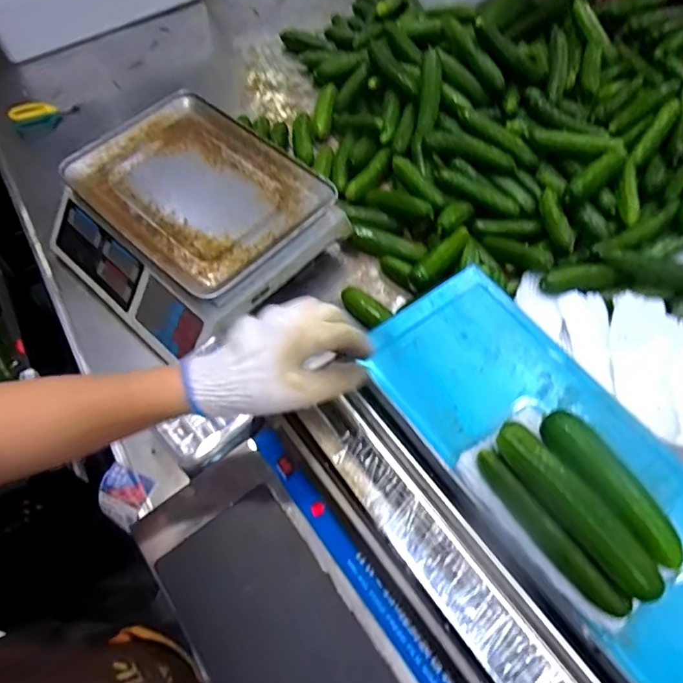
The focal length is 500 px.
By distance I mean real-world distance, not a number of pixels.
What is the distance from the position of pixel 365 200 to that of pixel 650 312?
0.419 meters

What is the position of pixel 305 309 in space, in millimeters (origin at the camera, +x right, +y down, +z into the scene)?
(-28, -24, 393)

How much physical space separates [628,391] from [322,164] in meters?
0.544

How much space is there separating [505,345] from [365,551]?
0.237m

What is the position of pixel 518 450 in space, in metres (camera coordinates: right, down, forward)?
(0.134, 0.083, 0.385)

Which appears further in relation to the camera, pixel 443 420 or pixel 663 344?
pixel 663 344

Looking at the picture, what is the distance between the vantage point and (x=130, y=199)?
0.693 metres

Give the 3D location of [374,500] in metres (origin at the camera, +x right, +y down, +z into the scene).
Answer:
(0.028, 0.134, 0.417)

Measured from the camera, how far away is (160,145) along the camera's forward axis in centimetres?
73.1

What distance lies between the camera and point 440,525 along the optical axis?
0.417 metres

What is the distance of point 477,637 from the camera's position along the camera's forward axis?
1.208 ft

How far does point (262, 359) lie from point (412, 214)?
0.479 m

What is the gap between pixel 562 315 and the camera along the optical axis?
657 mm

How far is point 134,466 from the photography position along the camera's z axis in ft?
1.976

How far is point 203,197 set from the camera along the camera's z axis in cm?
69.7

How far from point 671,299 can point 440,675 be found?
578 millimetres

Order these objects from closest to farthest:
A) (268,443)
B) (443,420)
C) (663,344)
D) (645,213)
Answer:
(443,420) → (268,443) → (663,344) → (645,213)

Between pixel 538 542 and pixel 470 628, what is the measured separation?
3.25 inches

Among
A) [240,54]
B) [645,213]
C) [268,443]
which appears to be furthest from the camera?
[240,54]

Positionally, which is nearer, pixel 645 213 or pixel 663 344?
pixel 663 344

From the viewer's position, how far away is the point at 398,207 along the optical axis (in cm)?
77.5

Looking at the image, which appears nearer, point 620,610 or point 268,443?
point 620,610

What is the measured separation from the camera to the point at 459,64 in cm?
81.7
